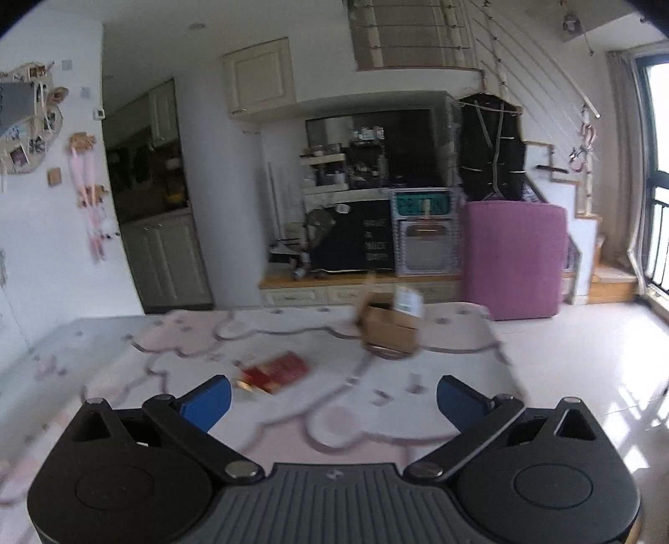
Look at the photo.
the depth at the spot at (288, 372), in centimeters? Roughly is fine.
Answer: About 42 centimeters from the camera.
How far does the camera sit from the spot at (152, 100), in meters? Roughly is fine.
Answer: About 1.72 meters from the camera.
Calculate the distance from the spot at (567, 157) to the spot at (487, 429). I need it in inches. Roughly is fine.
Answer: About 89 inches.
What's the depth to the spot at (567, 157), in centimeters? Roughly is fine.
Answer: Somewhere near 146 centimeters.
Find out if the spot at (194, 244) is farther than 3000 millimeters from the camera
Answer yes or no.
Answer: No.
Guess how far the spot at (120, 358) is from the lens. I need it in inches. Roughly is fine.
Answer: 20 inches or so.
